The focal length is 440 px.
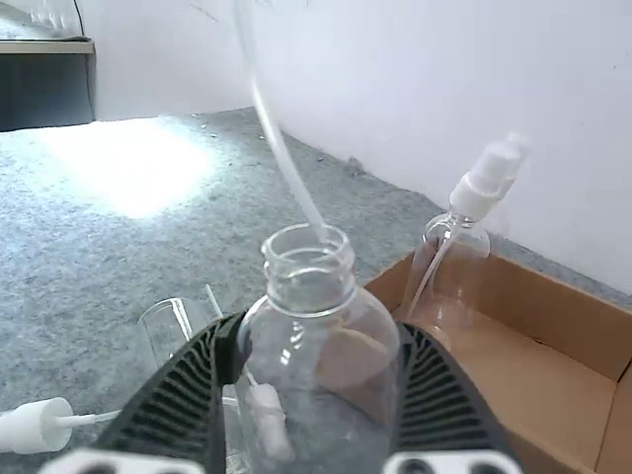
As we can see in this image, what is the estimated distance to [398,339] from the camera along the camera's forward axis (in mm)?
113

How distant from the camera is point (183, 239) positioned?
388 mm

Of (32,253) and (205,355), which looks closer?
(205,355)

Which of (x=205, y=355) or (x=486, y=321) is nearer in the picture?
(x=205, y=355)

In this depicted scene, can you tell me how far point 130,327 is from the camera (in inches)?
11.48

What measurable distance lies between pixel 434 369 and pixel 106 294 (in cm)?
28.0

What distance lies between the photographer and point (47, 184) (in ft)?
1.46

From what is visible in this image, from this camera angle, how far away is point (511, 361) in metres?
0.32

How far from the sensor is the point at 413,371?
0.336 feet

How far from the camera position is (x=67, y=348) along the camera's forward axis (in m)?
0.27

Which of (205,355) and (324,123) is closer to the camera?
(205,355)

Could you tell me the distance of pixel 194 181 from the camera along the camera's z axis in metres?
0.49

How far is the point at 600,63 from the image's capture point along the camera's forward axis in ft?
1.36

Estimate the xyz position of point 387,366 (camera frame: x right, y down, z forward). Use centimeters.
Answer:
(1.5, 3.1, 10.8)

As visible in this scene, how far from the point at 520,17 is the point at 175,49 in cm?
67.9

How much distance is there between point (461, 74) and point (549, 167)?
0.14 meters

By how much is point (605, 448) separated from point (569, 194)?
0.28m

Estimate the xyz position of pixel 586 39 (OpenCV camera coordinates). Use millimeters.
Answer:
(245, -187, 418)

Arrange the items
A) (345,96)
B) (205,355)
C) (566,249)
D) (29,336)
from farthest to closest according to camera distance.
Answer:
(345,96)
(566,249)
(29,336)
(205,355)

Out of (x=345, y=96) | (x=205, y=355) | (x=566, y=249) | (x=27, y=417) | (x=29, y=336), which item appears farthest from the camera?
(x=345, y=96)

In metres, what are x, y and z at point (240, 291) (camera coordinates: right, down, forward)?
(-0.064, 0.041, 0.335)

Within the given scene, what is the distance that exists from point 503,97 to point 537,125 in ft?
0.16

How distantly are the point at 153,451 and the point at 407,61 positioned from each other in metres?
0.56
